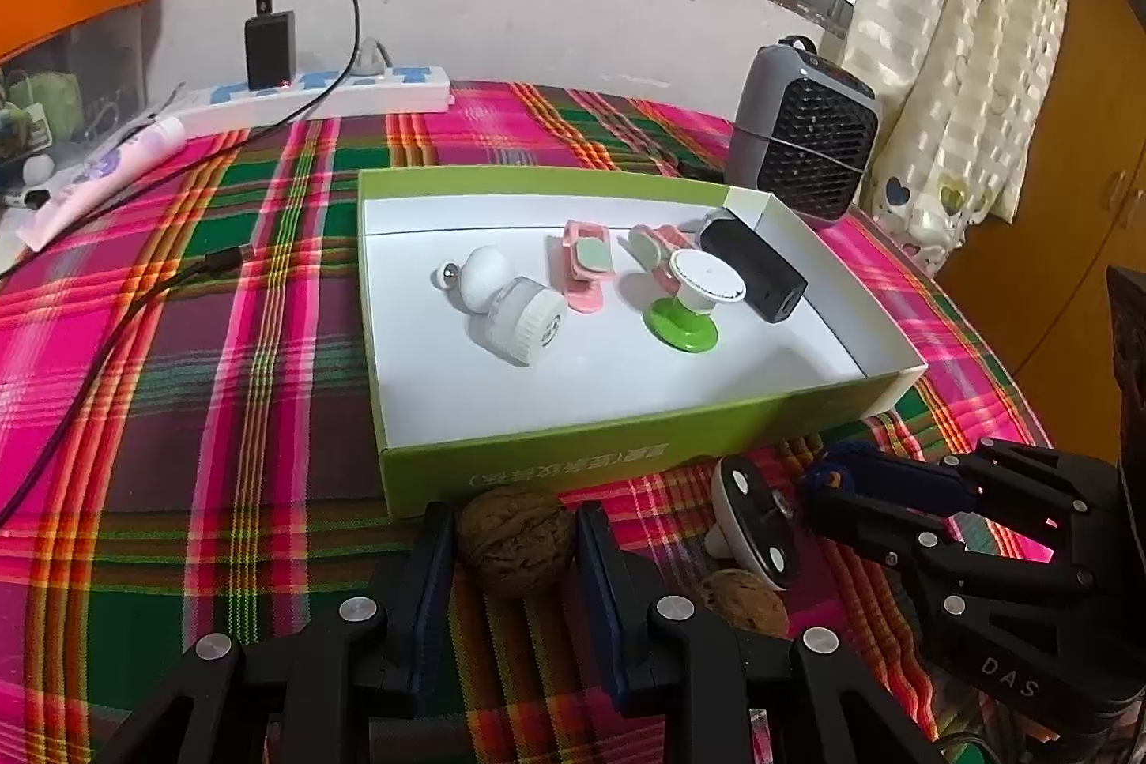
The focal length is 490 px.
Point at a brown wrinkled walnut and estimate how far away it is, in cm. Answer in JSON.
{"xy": [515, 537], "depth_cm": 10.9}
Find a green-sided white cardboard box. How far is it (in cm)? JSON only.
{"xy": [472, 408], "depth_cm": 15.9}
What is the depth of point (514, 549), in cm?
10.8
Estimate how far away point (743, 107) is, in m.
0.264
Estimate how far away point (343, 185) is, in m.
0.246
